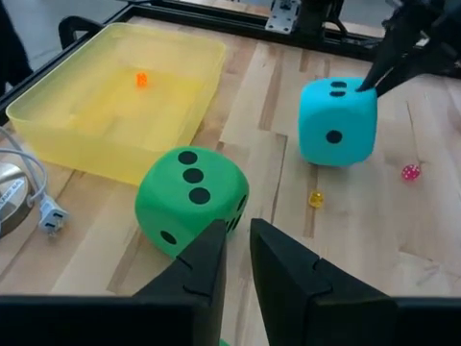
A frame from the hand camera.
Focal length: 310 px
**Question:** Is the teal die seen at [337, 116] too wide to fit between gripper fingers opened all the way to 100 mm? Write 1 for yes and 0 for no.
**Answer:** 0

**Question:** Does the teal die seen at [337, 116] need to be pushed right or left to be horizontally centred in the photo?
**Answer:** Left

